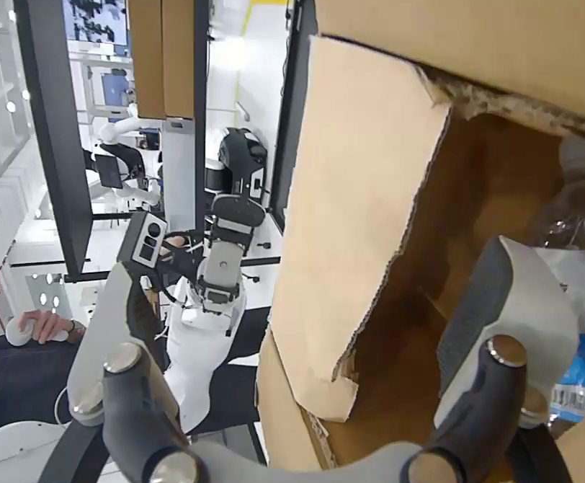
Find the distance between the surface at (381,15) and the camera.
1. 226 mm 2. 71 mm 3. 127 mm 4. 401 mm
3
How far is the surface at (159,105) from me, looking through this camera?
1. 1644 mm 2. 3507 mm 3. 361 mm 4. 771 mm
4
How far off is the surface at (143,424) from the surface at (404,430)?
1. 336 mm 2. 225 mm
2
